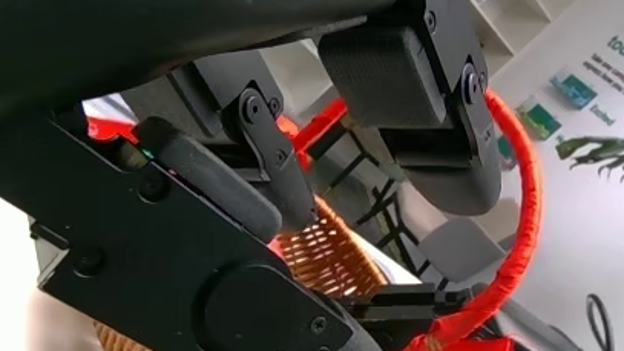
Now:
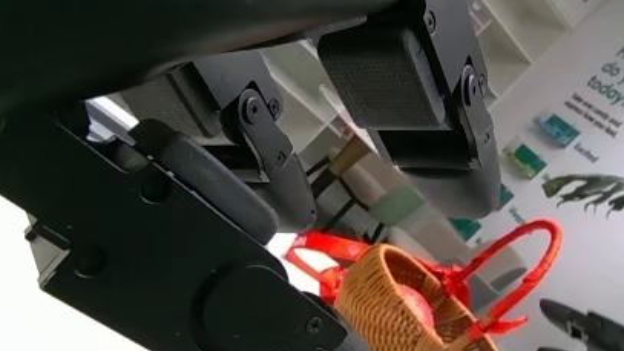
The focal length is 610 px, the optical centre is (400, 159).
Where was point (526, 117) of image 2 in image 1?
[542, 77]
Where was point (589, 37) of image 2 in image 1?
out of view
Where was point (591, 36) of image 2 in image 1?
out of view
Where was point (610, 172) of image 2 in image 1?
out of view
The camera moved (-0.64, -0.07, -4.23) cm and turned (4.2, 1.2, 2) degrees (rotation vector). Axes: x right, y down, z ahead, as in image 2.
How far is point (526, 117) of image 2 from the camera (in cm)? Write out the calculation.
Match in image 1: (542, 77)
Lens distortion: small
Without the rotation = (542, 77) rotated by (-4.2, -1.2, -2) degrees = (525, 118)
Parallax in x = 525 - 526 = -1 px, too small to triangulate
Depth by eye ≈ 398.3 cm
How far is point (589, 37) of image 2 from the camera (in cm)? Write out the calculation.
Match in image 1: out of view, so can't triangulate
Depth by eye ≈ 397.3 cm
